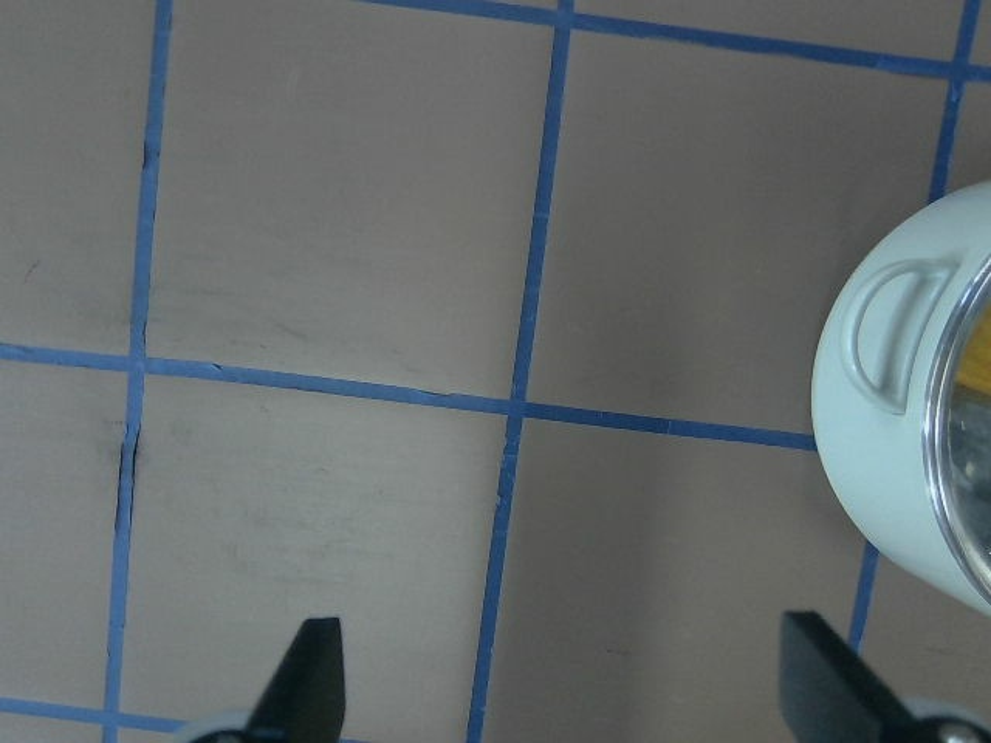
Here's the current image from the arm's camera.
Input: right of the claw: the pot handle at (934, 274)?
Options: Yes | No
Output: Yes
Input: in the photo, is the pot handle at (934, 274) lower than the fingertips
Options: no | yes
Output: no
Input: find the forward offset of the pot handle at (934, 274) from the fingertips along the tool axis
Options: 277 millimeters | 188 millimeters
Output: 188 millimeters
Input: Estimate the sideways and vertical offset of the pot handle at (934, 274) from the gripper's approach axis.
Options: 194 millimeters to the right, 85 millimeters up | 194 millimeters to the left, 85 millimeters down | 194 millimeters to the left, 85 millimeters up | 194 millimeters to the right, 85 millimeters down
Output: 194 millimeters to the right, 85 millimeters up
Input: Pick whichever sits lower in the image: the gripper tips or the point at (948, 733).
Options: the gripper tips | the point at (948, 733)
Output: the point at (948, 733)
